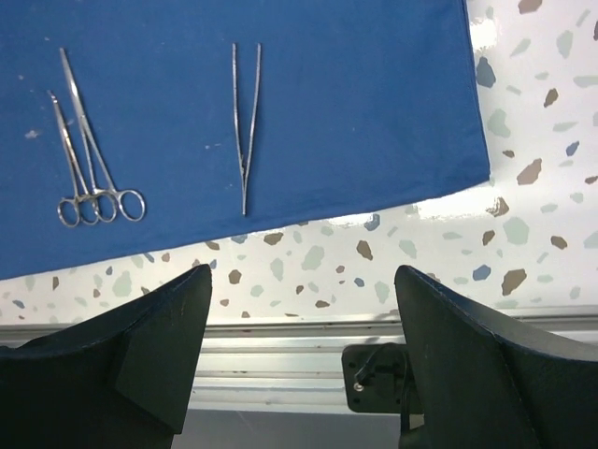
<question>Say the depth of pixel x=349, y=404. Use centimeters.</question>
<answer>35.6</answer>
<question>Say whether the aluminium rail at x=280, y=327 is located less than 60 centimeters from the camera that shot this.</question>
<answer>Yes.</answer>
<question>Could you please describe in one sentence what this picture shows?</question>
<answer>Two ring-handled metal instruments and a pair of tweezers lie on a blue cloth spread over a speckled white surface, with dark gripper fingers at the bottom of the view.</answer>
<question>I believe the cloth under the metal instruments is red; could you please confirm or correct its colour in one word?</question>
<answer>Blue.</answer>
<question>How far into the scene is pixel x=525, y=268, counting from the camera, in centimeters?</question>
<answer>29.9</answer>
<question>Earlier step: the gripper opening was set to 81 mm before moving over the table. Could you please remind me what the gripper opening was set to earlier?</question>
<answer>The gripper opening was set to 81 mm.</answer>
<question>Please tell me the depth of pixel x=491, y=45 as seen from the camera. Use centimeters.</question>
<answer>25.9</answer>
